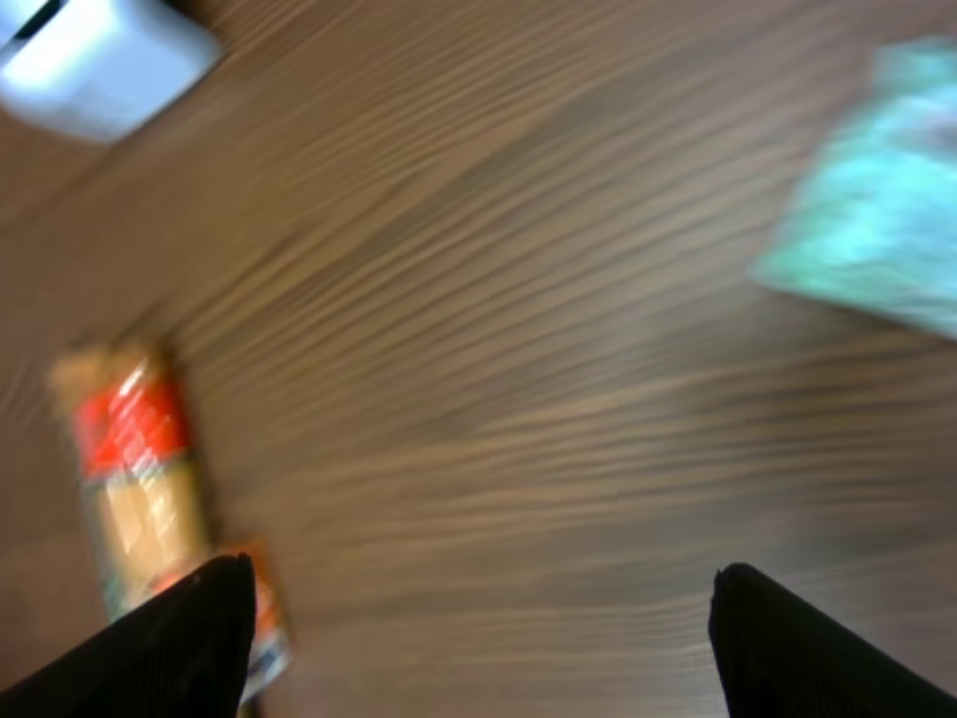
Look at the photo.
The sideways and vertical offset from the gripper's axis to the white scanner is 19.4 cm to the left and 7.2 cm up.
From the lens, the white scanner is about 30.8 cm away.
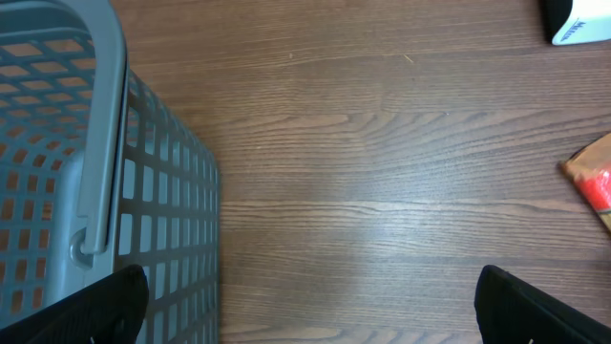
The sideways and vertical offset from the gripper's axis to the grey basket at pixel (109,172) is 10.0 cm to the left and 0.3 cm up.
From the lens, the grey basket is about 15.7 cm away.
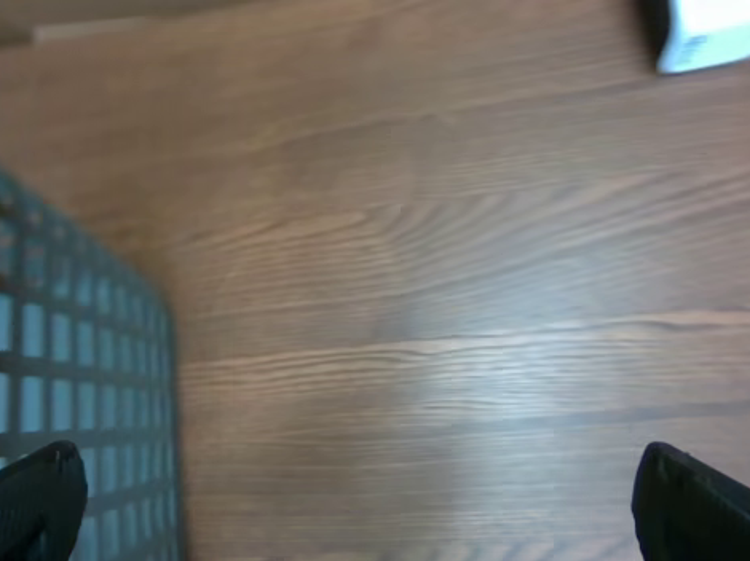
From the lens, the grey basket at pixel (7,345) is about 23.5 cm away.
